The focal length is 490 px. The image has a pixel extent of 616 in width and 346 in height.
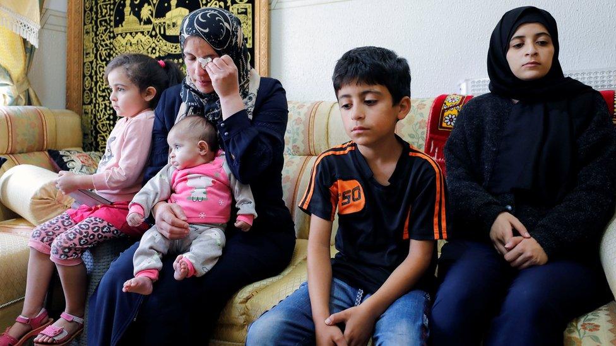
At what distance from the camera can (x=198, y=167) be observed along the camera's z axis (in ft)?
4.86

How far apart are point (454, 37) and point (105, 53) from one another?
1.89 metres

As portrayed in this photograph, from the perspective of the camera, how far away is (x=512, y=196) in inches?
54.4

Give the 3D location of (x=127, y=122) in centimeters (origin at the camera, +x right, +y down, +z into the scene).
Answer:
(-63, -18, 171)

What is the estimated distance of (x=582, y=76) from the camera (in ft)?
6.53

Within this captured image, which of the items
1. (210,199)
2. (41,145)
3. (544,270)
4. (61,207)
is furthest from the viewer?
(41,145)

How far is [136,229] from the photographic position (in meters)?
1.57

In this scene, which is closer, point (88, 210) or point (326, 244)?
point (326, 244)

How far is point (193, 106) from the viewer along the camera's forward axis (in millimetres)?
1533

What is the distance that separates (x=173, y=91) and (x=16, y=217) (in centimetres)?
101

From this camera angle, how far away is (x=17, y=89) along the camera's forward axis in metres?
2.65

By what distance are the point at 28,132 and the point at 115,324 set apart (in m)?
1.44

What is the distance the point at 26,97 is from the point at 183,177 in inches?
69.7

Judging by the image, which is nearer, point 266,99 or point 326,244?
point 326,244

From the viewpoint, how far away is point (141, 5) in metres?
2.68

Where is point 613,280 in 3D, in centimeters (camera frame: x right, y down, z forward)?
(68, 24, 110)

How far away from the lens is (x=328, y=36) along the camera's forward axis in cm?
238

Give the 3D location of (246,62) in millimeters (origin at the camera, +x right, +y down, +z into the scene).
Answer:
(-196, -353, 1567)

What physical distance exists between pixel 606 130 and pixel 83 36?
2.67 meters

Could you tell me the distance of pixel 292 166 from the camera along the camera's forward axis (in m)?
2.05

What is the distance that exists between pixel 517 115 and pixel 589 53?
81cm

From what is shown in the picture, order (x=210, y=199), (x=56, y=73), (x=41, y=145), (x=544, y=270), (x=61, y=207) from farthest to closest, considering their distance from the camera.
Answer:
(x=56, y=73), (x=41, y=145), (x=61, y=207), (x=210, y=199), (x=544, y=270)
